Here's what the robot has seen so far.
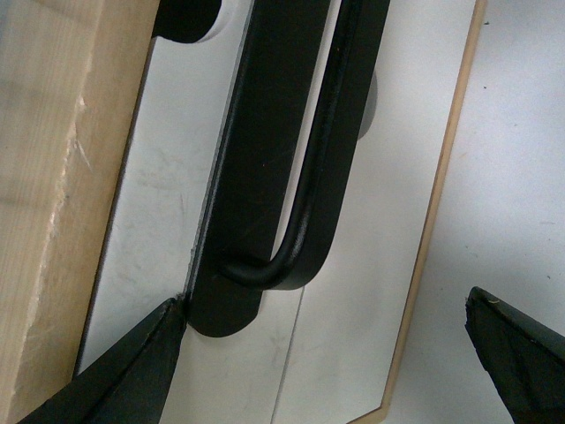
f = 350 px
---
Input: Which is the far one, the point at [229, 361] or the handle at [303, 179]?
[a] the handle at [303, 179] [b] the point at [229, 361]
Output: b
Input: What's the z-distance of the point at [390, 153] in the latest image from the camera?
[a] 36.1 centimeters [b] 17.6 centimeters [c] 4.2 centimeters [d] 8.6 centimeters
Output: b
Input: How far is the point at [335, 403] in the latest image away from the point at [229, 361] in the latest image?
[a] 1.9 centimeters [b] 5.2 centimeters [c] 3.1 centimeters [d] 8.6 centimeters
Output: d
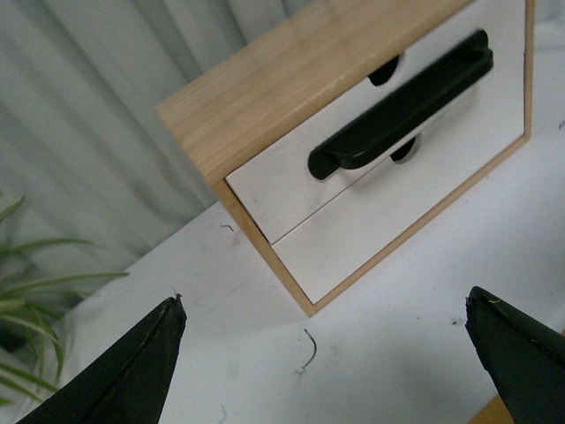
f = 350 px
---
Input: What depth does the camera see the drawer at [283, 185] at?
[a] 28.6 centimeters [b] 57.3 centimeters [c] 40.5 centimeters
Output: a
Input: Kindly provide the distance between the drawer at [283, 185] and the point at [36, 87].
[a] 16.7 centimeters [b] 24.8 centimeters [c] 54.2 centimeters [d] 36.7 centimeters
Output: d
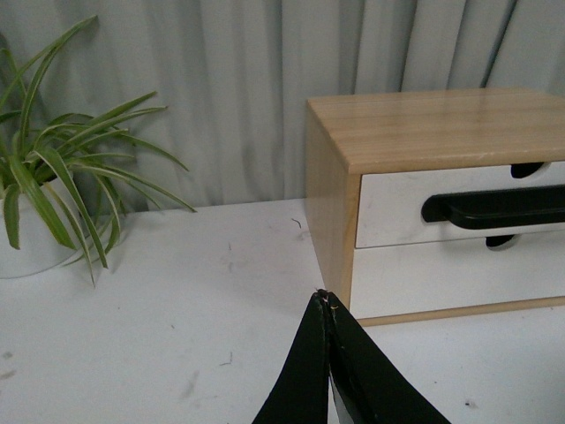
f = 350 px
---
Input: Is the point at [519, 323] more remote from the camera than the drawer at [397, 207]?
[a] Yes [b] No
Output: a
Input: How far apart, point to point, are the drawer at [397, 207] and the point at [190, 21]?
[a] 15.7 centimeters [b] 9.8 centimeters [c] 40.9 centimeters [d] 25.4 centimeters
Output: c
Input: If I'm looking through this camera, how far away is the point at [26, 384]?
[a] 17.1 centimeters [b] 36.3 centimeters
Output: b
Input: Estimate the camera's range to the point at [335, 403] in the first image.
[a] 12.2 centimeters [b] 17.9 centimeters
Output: b
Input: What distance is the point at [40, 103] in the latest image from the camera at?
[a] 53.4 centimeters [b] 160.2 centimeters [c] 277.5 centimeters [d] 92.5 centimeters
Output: a
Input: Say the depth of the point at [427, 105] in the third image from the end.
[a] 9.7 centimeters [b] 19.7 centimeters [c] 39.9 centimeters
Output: b
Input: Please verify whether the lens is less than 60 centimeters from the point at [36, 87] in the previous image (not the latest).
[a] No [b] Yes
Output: b
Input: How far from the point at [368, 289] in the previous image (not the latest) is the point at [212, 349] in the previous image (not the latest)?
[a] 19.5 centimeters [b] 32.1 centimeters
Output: a
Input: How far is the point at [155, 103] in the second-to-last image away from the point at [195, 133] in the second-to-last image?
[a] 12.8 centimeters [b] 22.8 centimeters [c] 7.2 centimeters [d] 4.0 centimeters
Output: b
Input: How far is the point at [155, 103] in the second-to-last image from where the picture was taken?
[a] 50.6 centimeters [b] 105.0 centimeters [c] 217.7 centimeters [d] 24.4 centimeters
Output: a
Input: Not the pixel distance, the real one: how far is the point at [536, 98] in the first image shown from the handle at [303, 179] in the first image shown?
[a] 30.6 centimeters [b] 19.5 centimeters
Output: b
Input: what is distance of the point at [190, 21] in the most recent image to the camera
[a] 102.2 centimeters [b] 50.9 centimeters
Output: b
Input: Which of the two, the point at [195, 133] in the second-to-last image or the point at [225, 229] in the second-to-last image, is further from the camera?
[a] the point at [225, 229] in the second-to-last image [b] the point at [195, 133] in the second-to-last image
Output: a
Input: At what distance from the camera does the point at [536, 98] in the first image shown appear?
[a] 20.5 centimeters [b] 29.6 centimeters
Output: a
